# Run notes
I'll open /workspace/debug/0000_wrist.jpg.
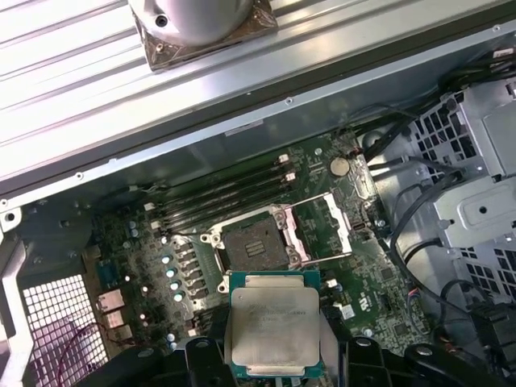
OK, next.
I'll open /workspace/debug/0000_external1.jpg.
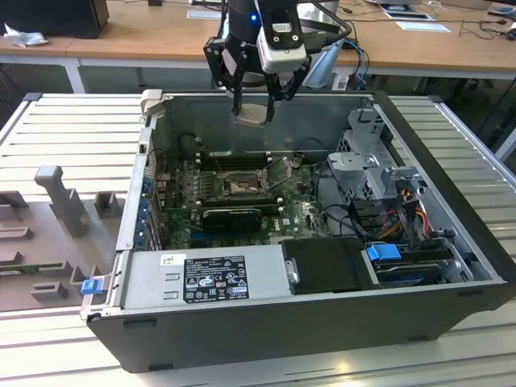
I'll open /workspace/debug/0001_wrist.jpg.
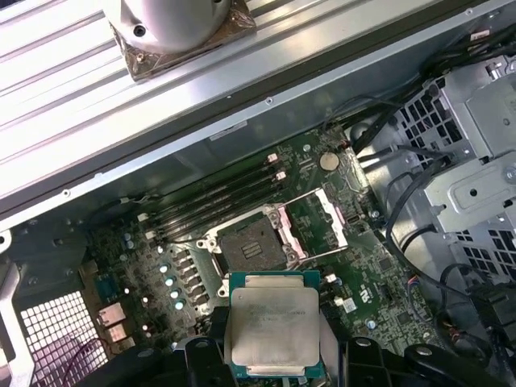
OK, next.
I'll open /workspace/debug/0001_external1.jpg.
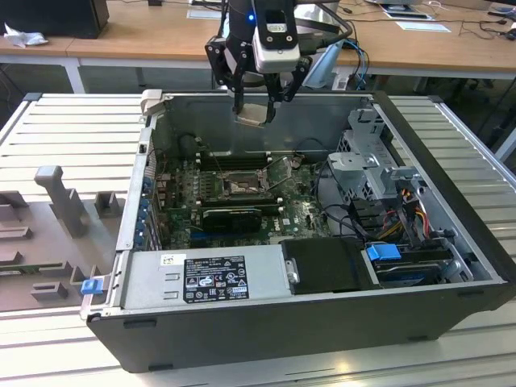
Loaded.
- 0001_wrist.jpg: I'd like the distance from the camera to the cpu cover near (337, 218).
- About 29.0 cm
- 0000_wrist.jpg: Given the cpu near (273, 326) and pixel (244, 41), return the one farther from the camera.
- Pixel (244, 41)
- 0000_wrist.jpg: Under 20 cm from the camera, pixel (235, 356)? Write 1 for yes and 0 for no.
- 1
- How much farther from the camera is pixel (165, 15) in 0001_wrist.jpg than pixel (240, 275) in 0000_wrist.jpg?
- 16.0 cm
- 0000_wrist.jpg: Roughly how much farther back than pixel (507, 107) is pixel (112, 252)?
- About 7.9 cm
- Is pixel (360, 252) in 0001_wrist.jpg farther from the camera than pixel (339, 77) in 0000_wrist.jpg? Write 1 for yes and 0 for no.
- 1
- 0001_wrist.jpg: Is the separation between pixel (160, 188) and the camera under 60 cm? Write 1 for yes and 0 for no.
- 1
